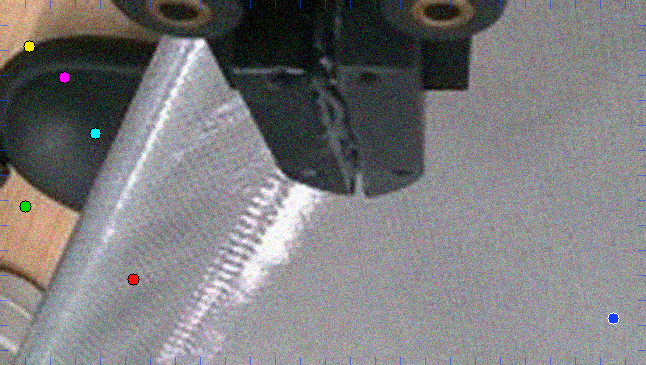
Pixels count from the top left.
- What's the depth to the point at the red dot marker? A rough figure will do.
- 5 inches from the camera.
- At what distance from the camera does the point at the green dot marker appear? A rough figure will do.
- Roughly 16 inches.
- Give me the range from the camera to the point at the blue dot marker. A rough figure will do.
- About 5 inches from the camera.
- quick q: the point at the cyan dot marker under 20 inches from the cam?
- yes
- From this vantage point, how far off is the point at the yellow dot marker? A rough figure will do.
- It's roughly 13 inches from the lens.
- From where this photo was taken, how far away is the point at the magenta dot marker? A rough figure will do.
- Approximately 13 inches.
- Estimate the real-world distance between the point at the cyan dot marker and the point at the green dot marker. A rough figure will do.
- My estimate is 4 inches.
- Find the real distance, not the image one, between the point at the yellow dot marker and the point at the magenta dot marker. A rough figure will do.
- I get 1 inch.
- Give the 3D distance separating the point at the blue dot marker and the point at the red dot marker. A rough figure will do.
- It's about 3 inches.
